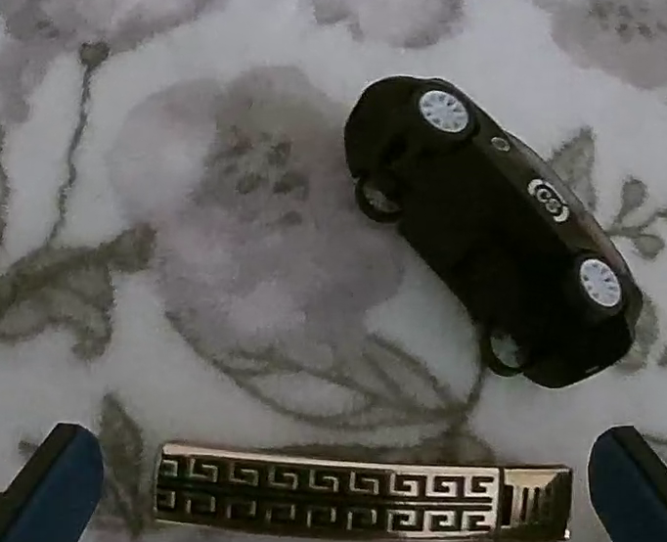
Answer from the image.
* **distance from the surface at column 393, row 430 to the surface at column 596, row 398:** 0.05 meters
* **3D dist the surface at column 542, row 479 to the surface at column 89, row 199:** 0.12 meters
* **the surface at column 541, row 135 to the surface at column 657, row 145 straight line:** 0.04 meters
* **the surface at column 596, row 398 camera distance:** 0.13 meters
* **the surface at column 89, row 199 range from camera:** 0.13 meters
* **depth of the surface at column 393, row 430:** 0.12 meters
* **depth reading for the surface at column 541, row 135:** 0.14 meters
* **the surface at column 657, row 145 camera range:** 0.15 meters
